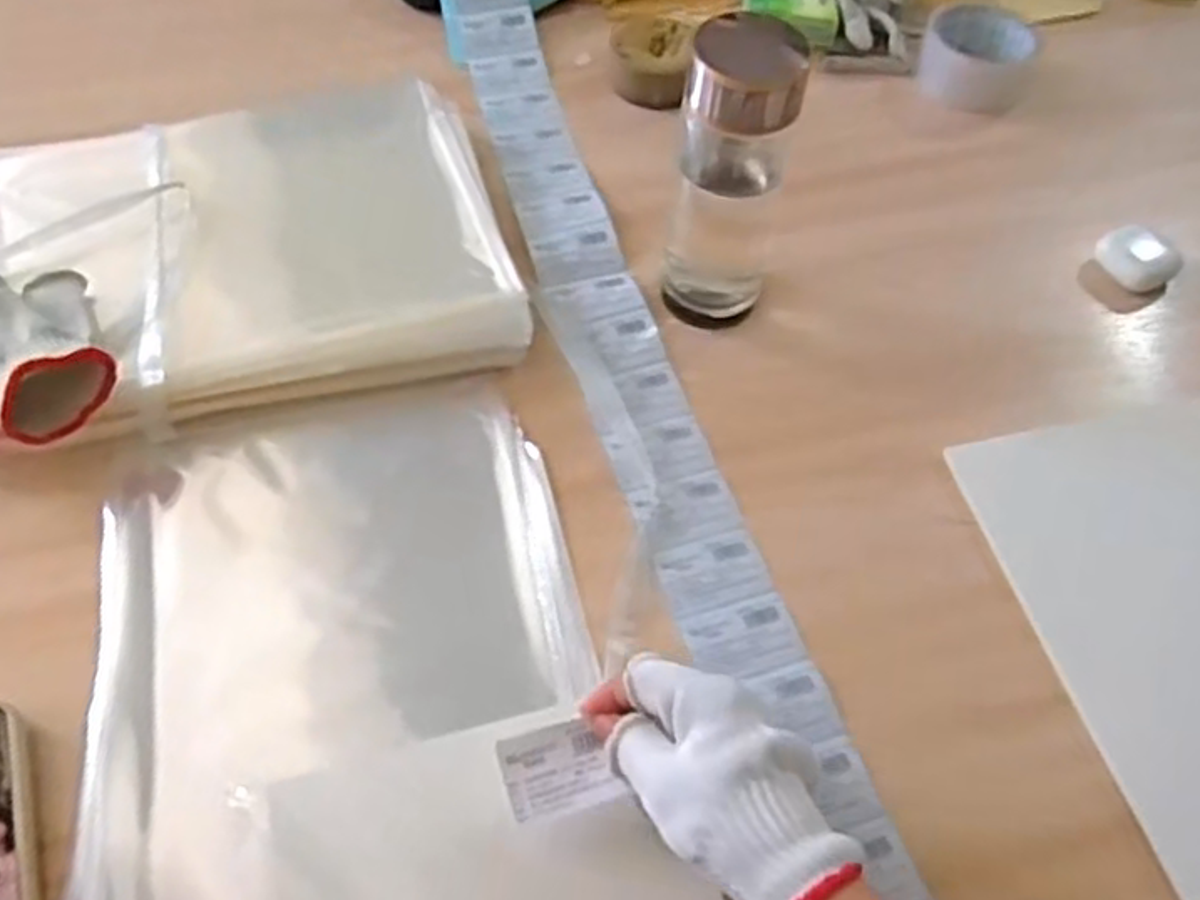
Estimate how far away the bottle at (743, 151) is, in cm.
61.4
